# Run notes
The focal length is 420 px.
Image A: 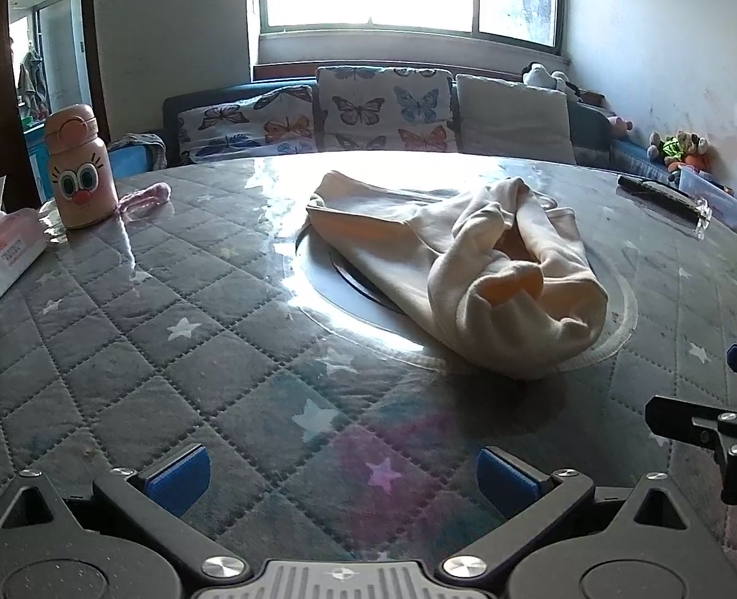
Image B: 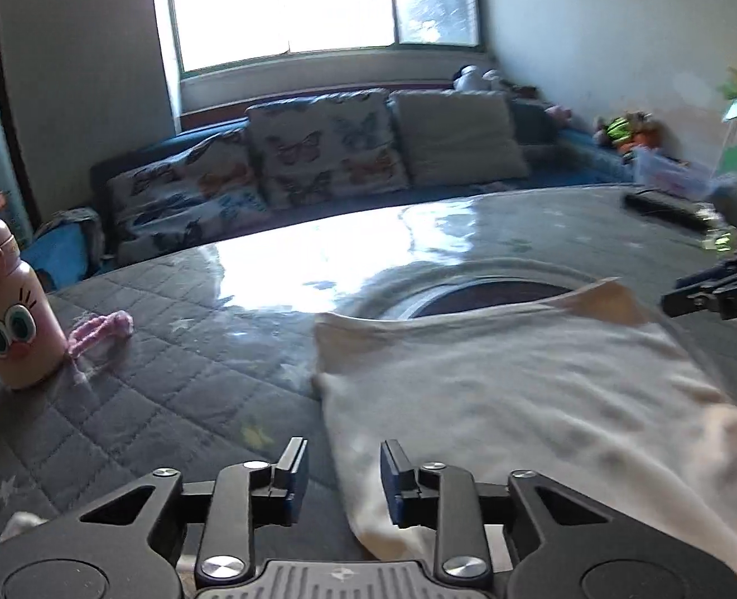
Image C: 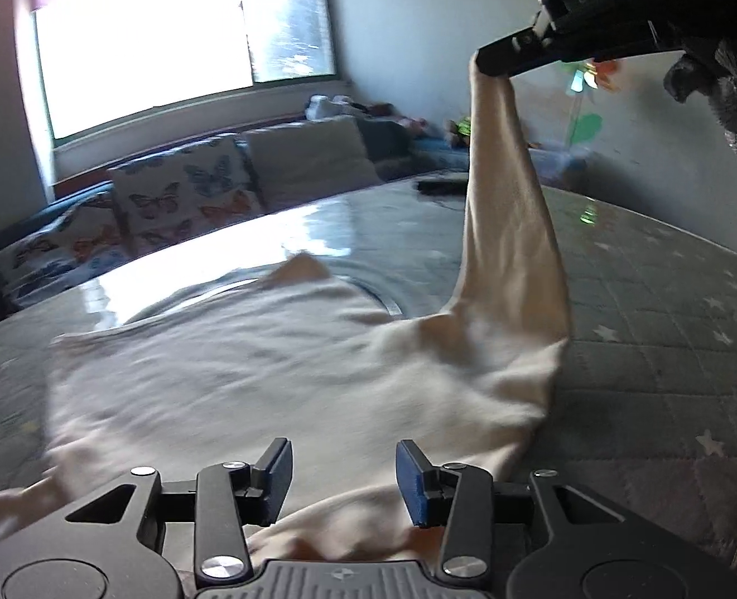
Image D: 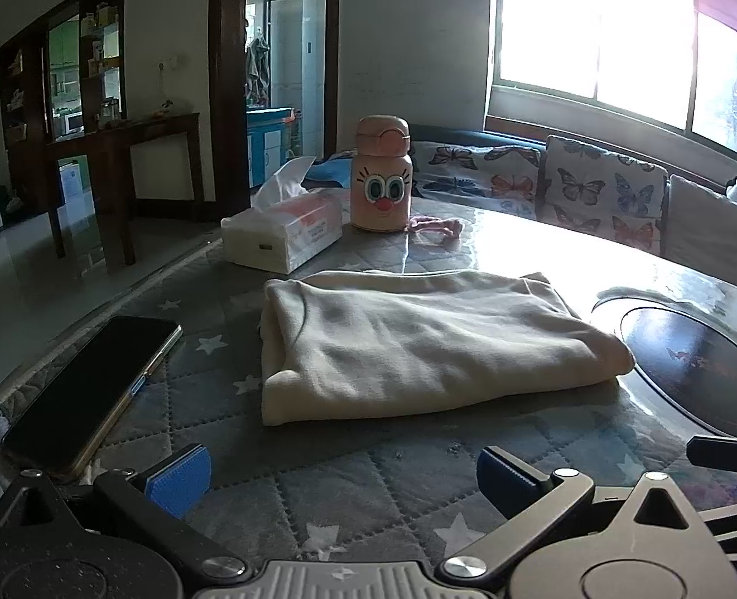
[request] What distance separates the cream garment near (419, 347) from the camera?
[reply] 280 millimeters
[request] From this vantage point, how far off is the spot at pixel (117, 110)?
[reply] 2276 millimeters
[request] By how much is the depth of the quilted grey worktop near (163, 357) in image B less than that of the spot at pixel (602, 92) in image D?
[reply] 1905 millimeters
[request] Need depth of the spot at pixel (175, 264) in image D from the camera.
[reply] 438 millimeters
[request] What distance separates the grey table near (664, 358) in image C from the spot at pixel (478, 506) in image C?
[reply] 269 millimeters
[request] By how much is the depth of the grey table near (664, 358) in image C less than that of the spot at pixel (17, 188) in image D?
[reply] 3077 millimeters
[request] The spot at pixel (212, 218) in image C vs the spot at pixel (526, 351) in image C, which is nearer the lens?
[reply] the spot at pixel (526, 351) in image C
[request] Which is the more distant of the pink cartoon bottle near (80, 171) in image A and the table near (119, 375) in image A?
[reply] the pink cartoon bottle
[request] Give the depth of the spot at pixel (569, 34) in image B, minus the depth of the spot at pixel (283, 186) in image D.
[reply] 1395 millimeters
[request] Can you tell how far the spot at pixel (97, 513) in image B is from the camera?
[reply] 66 millimeters
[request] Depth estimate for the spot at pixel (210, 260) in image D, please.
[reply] 451 millimeters
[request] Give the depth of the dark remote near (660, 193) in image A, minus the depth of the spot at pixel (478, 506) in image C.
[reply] 512 millimeters
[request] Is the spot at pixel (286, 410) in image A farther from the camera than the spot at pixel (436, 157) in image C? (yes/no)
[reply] no
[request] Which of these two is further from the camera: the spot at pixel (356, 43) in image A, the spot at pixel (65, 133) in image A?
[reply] the spot at pixel (356, 43) in image A
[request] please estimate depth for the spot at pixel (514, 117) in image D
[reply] 2375 millimeters
